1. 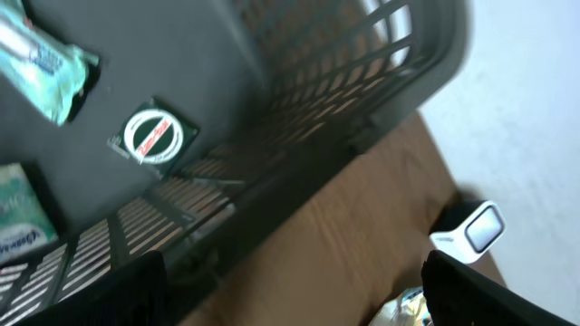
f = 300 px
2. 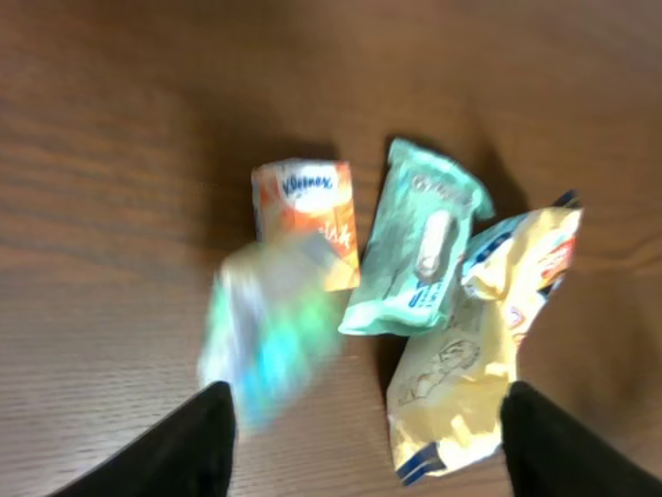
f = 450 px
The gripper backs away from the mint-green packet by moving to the left.
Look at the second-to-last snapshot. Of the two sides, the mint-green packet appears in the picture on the left.
